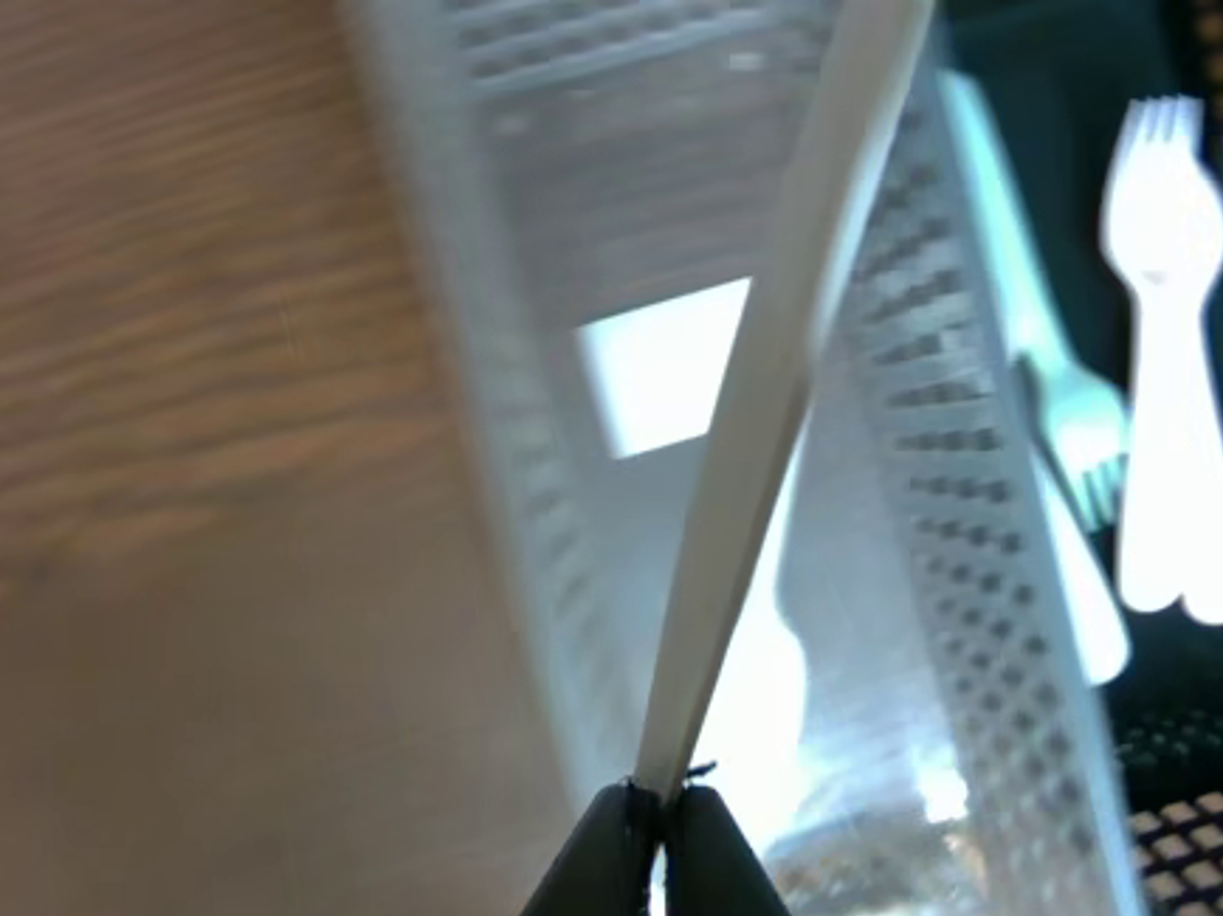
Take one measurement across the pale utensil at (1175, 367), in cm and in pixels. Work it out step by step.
Physical size ≈ 16.7 cm
Endpoints: (1164, 99), (1186, 612)
Apparent size = √((1186 − 1164)² + (612 − 99)²) = 513 px
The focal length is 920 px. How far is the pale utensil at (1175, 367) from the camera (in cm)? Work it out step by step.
Depth = focal length × physical size / apparent size = 920 × 16.7 / 513 = 29.9 cm
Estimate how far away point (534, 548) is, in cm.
30.7
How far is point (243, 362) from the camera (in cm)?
30.0
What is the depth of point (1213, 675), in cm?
30.8
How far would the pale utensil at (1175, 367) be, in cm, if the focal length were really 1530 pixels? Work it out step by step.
Depth = focal length × physical size / apparent size = 1530 × 16.7 / 513 = 49.8 cm
